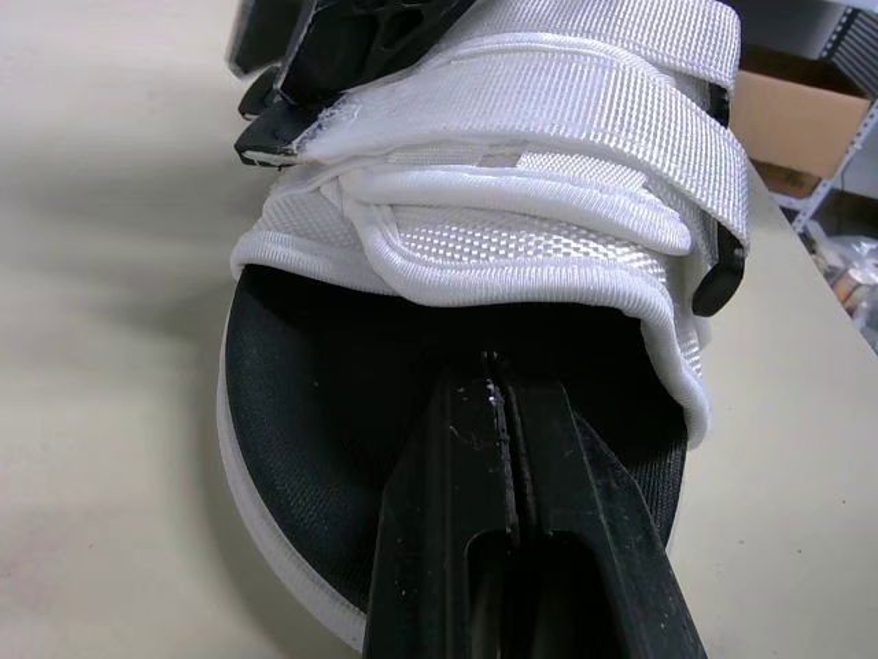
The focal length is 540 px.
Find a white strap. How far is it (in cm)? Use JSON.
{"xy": [583, 102], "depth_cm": 9.3}
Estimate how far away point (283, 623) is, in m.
0.087
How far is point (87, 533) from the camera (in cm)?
9.3
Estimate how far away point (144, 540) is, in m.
0.094
